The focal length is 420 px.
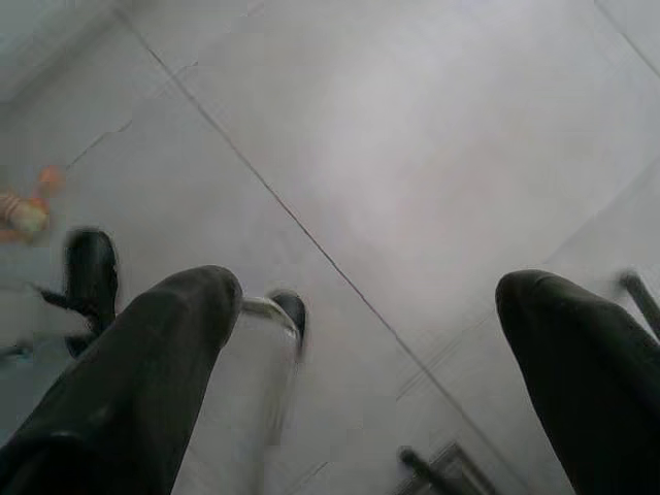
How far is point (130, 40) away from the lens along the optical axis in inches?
24.59

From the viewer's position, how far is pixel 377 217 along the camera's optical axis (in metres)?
0.61

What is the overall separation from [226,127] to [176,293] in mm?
583

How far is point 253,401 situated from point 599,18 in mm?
764

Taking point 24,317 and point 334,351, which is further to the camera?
point 334,351

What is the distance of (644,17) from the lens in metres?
0.63

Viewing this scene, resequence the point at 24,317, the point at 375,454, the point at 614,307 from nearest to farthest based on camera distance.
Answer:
the point at 614,307
the point at 24,317
the point at 375,454

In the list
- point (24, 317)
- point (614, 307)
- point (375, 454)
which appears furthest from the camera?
point (375, 454)

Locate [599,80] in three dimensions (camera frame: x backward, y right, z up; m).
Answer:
(-0.626, 0.405, 0.243)

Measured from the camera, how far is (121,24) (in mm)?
626

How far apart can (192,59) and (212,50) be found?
34 mm

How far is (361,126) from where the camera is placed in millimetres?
617

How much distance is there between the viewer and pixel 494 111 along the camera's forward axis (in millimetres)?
618

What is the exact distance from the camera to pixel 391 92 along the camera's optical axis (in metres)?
0.62

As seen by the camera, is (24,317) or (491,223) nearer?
(24,317)

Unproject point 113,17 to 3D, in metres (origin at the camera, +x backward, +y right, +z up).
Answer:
(-0.620, -0.322, 0.337)

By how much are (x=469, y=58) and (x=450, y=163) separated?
0.16m

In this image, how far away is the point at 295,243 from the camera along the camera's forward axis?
0.61 meters

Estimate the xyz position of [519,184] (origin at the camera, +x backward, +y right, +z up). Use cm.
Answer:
(-61.6, 28.0, 8.7)

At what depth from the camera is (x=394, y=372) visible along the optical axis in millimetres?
607

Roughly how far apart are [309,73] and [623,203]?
0.51 metres

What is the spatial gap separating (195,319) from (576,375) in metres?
0.07

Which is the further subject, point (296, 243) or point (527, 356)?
point (296, 243)
